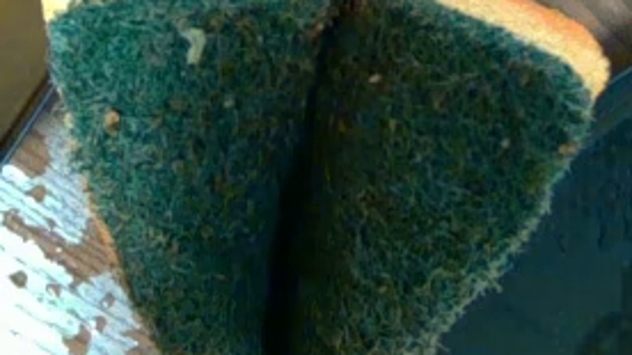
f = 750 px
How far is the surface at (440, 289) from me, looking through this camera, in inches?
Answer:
2.8 inches
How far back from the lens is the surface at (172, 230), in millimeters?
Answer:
69 millimeters
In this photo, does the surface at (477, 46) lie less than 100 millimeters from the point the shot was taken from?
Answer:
Yes
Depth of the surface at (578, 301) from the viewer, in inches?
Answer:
10.1 inches
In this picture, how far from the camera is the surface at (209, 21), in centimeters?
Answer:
6.5 centimeters
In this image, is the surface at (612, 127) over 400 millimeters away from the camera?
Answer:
No
